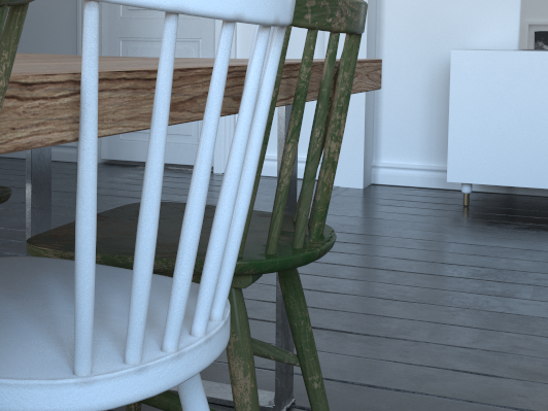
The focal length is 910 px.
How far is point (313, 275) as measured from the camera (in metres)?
2.99

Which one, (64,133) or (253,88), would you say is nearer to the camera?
(64,133)

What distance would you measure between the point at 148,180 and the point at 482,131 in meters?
3.52

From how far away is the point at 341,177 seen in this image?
15.7ft

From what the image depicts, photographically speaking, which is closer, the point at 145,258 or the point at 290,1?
the point at 145,258

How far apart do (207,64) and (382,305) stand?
1.63 metres

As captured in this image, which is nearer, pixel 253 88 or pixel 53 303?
pixel 253 88

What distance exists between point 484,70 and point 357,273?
1.52 meters

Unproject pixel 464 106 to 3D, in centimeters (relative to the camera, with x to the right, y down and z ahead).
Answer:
(87, -45, 416)

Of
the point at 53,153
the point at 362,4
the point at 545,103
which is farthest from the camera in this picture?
the point at 53,153

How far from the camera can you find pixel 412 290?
2.83 m

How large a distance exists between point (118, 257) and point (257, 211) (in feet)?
1.34

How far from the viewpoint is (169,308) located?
0.90m

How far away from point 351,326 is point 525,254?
113 cm

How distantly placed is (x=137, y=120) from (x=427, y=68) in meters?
4.01

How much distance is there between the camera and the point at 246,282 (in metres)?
1.31

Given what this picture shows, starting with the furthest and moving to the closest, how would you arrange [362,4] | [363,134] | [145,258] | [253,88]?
[363,134] > [362,4] > [253,88] > [145,258]

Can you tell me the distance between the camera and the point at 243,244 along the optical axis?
1295 millimetres

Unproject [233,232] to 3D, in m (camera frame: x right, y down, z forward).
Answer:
(-0.04, 0.03, 0.99)

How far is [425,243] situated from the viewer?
11.5 feet

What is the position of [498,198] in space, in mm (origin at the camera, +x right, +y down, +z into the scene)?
(1110, -40, 4562)

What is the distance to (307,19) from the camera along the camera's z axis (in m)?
1.20

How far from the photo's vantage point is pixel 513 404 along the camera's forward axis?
1968 mm
